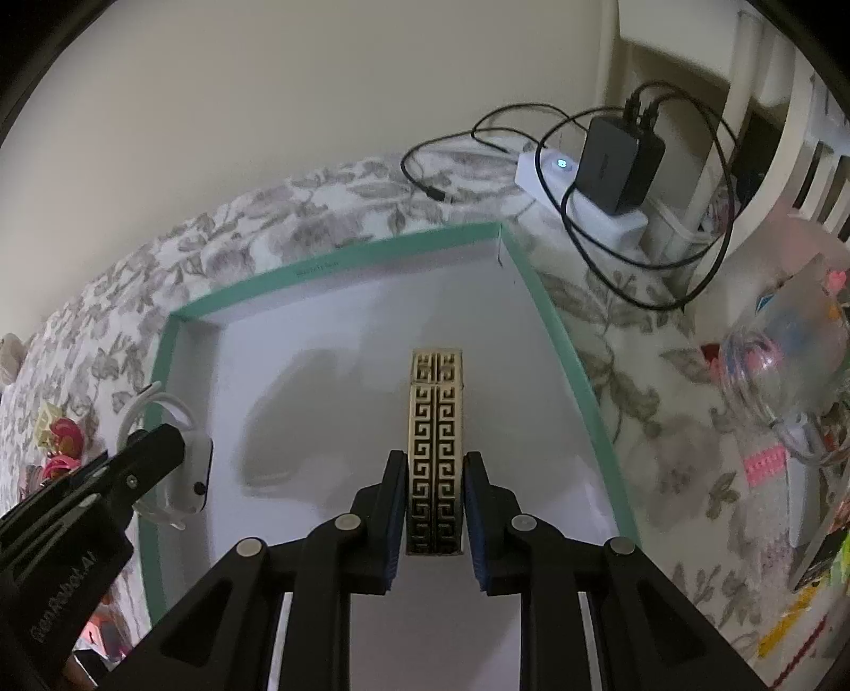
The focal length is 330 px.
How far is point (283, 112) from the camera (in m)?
0.249
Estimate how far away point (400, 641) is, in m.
0.108
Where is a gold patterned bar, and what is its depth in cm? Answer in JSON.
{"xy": [435, 428], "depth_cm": 11.6}
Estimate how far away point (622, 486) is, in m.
0.108
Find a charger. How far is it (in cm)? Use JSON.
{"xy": [621, 157], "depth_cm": 14.3}
